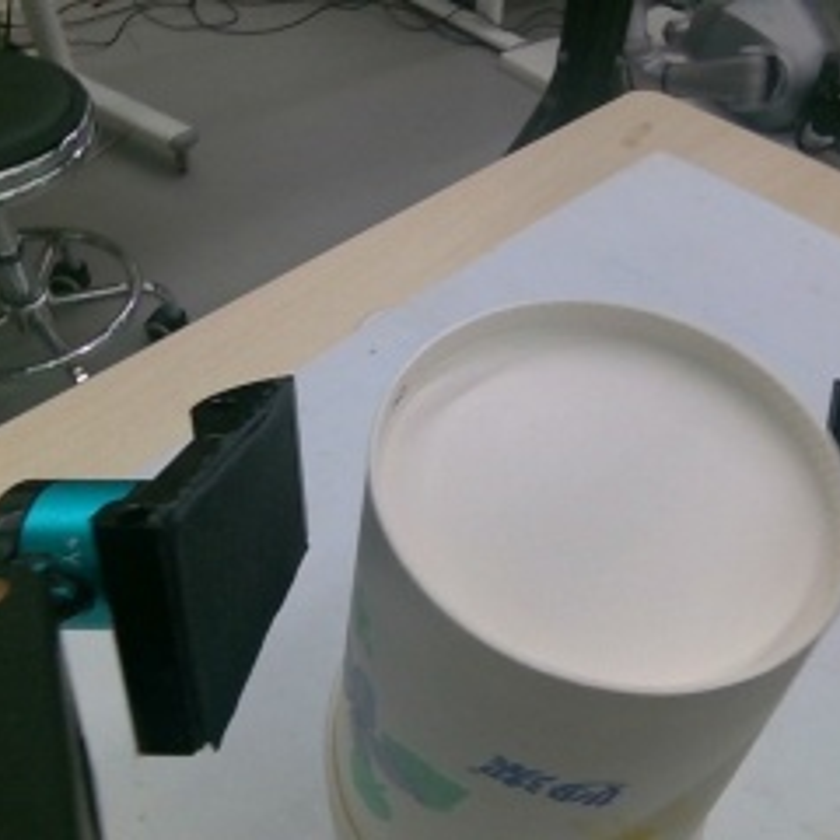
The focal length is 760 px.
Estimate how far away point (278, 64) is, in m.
1.866
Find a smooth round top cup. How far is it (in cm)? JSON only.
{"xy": [614, 491], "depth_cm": 8.9}
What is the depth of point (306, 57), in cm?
191.1
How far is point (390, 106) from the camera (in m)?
1.788
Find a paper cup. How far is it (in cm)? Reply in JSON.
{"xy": [603, 568], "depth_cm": 8.3}
